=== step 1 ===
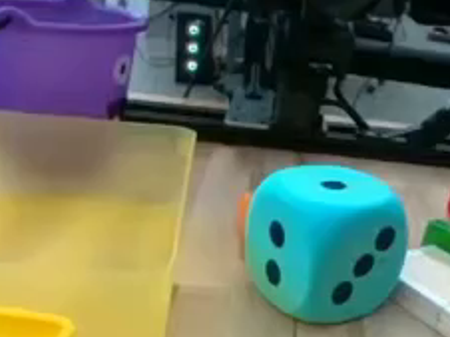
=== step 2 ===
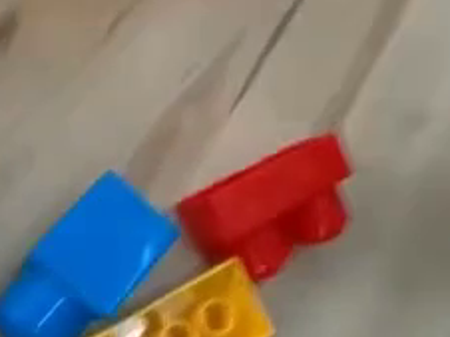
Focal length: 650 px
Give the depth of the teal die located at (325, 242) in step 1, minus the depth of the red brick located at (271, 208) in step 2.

139 mm

